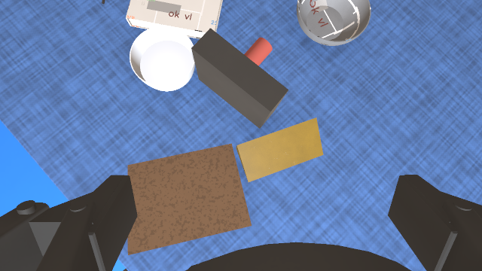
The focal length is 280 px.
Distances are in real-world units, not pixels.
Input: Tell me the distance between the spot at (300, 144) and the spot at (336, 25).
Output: 0.193 m
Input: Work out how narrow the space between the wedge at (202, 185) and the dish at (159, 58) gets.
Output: 0.088 m
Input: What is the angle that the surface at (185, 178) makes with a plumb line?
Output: 66 deg
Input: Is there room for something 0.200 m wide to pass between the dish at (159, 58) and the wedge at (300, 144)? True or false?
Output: False
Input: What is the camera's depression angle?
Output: 79 deg
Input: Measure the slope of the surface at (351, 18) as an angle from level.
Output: 45 deg
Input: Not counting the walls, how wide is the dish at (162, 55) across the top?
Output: 0.083 m
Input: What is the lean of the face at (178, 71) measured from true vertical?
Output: 90 deg
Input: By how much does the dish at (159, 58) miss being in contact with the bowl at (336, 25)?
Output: 0.148 m
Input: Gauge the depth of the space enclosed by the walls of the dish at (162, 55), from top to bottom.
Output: 0.029 m
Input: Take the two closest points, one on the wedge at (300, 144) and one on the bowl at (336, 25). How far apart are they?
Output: 0.104 m
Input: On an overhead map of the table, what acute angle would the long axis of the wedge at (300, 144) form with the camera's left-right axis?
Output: 20 deg
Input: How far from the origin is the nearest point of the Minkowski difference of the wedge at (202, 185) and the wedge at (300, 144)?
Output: 0.004 m
